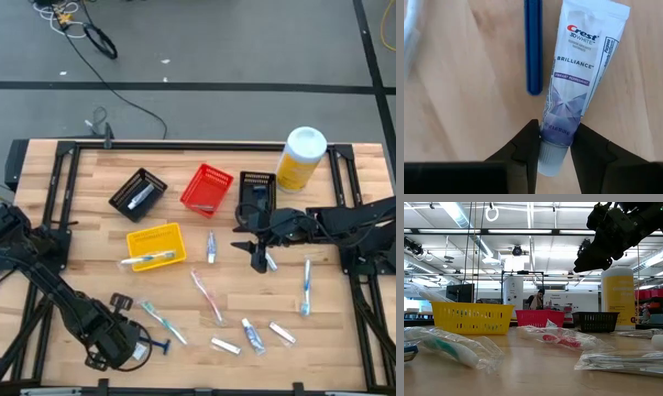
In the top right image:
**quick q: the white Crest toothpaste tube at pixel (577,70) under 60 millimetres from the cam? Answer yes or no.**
no

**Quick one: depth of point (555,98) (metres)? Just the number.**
0.084

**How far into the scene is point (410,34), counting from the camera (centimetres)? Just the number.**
9.9

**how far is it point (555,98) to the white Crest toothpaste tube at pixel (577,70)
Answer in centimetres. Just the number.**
1.7

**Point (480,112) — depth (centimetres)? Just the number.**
11.6

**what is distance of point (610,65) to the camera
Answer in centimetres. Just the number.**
11.1

